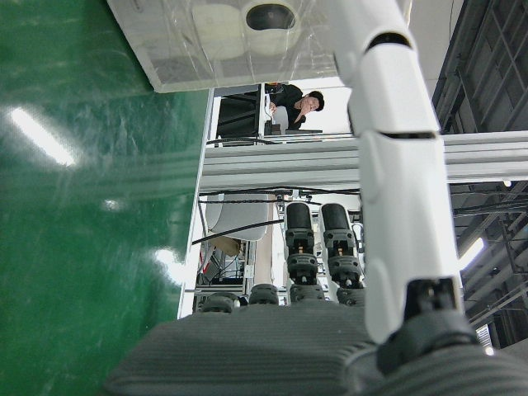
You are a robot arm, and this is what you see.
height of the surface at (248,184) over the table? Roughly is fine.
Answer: 17 mm
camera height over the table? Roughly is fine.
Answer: 100 mm
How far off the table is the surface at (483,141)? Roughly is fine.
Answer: 321 mm
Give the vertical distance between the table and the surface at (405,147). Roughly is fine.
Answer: 123 mm
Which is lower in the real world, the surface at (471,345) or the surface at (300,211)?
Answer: the surface at (300,211)
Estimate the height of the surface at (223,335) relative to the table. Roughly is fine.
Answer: 76 mm
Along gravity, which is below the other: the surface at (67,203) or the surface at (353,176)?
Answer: the surface at (67,203)
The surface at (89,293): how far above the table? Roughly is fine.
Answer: 0 mm
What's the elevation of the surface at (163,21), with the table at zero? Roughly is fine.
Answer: 27 mm
